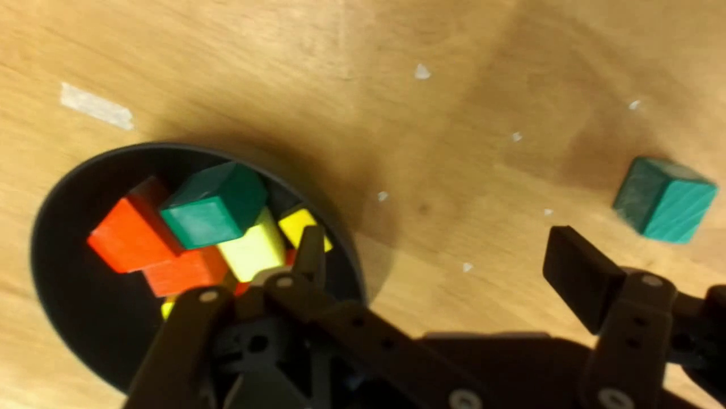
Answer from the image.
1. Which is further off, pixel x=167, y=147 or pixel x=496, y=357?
pixel x=167, y=147
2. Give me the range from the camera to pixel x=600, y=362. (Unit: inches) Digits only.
3.0
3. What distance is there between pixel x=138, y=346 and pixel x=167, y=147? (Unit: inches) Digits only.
5.8
